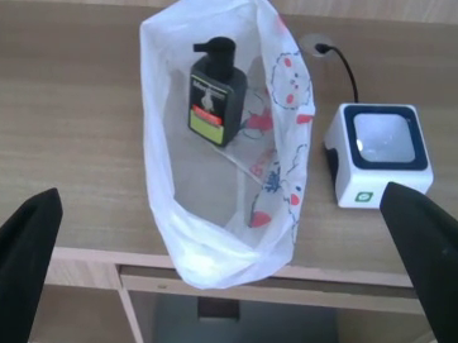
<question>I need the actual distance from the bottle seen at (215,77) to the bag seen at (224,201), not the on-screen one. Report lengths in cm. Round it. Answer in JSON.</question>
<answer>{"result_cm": 14}</answer>
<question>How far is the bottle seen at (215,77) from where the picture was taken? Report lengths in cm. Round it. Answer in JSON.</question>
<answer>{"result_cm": 45}</answer>
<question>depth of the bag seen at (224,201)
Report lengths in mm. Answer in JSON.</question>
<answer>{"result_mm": 477}</answer>
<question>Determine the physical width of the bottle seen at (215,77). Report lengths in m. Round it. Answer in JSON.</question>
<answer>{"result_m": 0.06}</answer>
